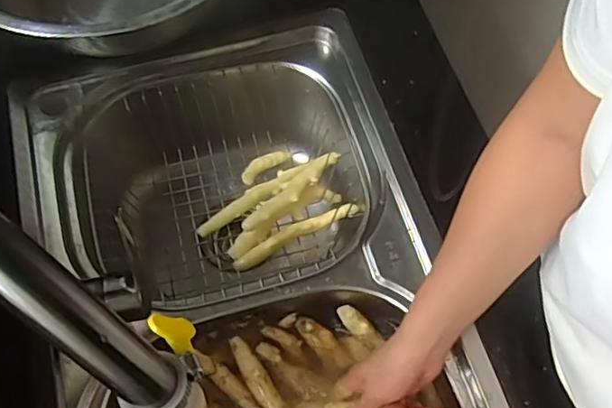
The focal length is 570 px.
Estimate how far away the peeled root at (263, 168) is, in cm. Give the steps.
Endpoints: (242, 182), (289, 151)
True size ≈ 7.2 cm
Size in the image = √((289 − 242)² + (182 − 151)²) = 56 px
Depth = focal length × true size / size in the image = 570 × 7.2 / 56 = 73.3 cm
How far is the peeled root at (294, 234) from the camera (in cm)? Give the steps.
Endpoints: (233, 266), (354, 204)
True size ≈ 16.4 cm
Size in the image = √((354 − 233)² + (266 − 204)²) = 136 px
Depth = focal length × true size / size in the image = 570 × 16.4 / 136 = 68.7 cm
